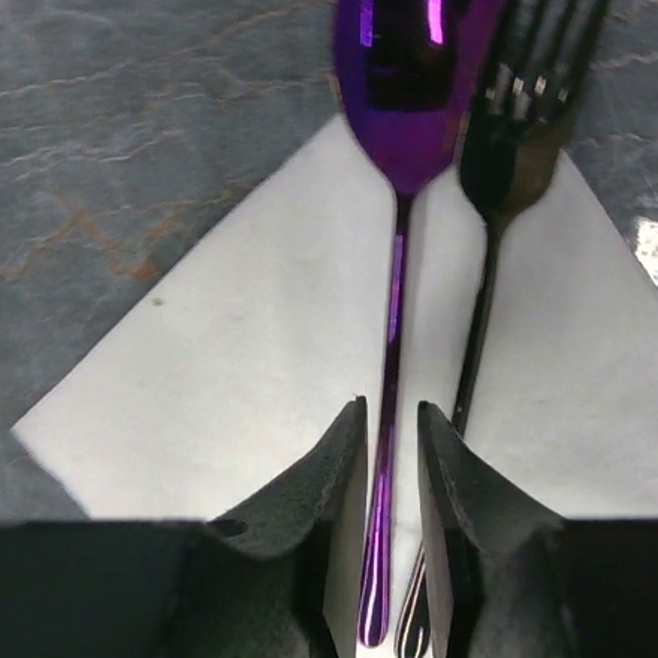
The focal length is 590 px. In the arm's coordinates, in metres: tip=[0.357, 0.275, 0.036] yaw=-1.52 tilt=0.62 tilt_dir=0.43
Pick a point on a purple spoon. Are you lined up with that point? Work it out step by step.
Purple spoon: at (413, 33)
Spot straight below the gripper: (409, 388)
Gap right in the picture ≈ 0.005 m
Gap up in the picture ≈ 0.088 m
Picture right, in the arm's axes = (cos(yaw), sin(yaw)) = (cos(-1.52), sin(-1.52)) = (0.051, -0.999)
Picture up, in the arm's axes = (-sin(yaw), cos(yaw)) = (0.999, 0.051)
Move = gap right × picture right + gap up × picture up = 0.005 × (0.051, -0.999) + 0.088 × (0.999, 0.051) = (0.088, -0.001) m
Goal = tip + move = (0.357, 0.275) + (0.088, -0.001) = (0.445, 0.274) m
Length of the move = √(0.088² + (-0.001)²) = 0.088 m
Lined up (within 0.02 m)? 0.088 ≥ 0.02, so no
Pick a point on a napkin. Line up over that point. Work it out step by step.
Napkin: at (217, 382)
Spot straight below the gripper: (409, 388)
Gap right in the picture ≈ -0.062 m
Gap up in the picture ≈ -0.004 m
Picture right, in the arm's axes = (cos(yaw), sin(yaw)) = (cos(-1.52), sin(-1.52)) = (0.051, -0.999)
Picture up, in the arm's axes = (-sin(yaw), cos(yaw)) = (0.999, 0.051)
Move = gap right × picture right + gap up × picture up = -0.062 × (0.051, -0.999) + (-0.004) × (0.999, 0.051) = (-0.007, 0.062) m
Goal = tip + move = (0.357, 0.275) + (-0.007, 0.062) = (0.350, 0.337) m
Length of the move = √((-0.007)² + 0.062²) = 0.062 m
Lined up before moving (within 0.02 m)? 0.062 ≥ 0.02, so no
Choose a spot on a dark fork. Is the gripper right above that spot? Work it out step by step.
Dark fork: at (524, 109)
Spot straight below the gripper: (409, 388)
Gap right in the picture ≈ 0.029 m
Gap up in the picture ≈ 0.074 m
Picture right, in the arm's axes = (cos(yaw), sin(yaw)) = (cos(-1.52), sin(-1.52)) = (0.051, -0.999)
Picture up, in the arm's axes = (-sin(yaw), cos(yaw)) = (0.999, 0.051)
Move = gap right × picture right + gap up × picture up = 0.029 × (0.051, -0.999) + 0.074 × (0.999, 0.051) = (0.075, -0.025) m
Goal = tip + move = (0.357, 0.275) + (0.075, -0.025) = (0.432, 0.250) m
Length of the move = √(0.075² + (-0.025)²) = 0.079 m
Lined up (within 0.02 m)? 0.079 ≥ 0.02, so no
